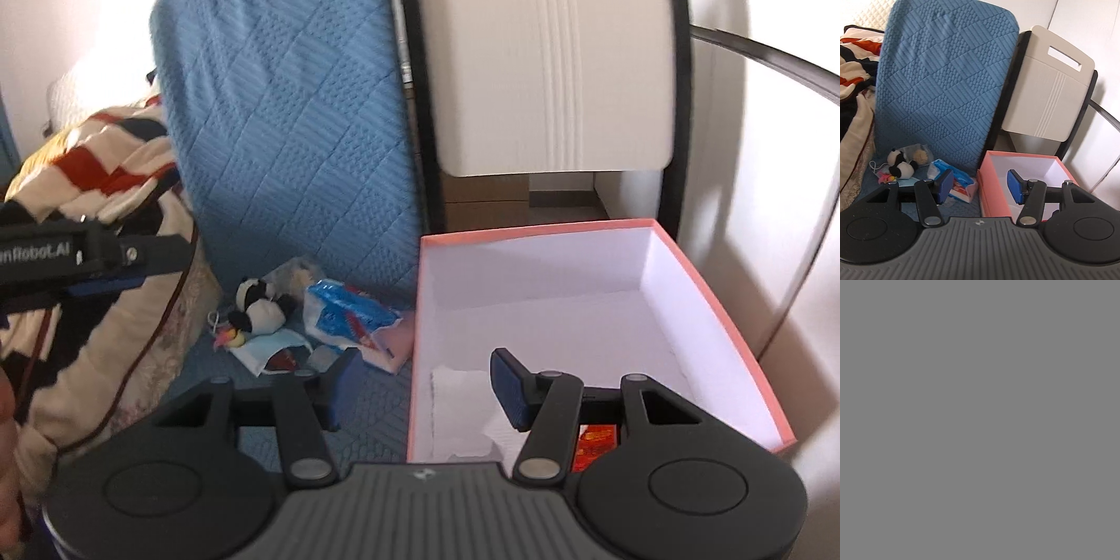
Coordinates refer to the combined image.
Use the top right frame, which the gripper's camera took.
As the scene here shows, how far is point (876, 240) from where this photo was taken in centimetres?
4.2

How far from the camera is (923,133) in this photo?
0.473 meters

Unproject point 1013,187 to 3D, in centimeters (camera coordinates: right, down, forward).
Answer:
(2.6, 3.7, 12.1)

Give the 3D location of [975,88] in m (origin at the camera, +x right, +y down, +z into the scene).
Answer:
(-0.012, -0.137, 0.413)

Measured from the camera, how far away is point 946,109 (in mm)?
436

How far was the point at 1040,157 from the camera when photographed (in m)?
0.559

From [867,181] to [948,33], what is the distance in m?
0.460

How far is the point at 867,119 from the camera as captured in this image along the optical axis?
37.6 centimetres

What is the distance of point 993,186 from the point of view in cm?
40.8

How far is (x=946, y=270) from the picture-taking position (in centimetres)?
3.6

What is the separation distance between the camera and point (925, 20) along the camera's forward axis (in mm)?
304

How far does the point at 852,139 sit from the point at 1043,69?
1.813ft

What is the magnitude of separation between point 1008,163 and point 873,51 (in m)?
0.816

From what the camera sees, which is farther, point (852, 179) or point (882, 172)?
point (882, 172)

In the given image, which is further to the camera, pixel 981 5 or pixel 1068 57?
pixel 1068 57

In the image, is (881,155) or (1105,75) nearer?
(881,155)

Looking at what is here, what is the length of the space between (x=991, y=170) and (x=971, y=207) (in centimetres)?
12.5

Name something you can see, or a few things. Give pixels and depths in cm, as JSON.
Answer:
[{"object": "blue cushion", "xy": [942, 85], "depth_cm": 40.1}]
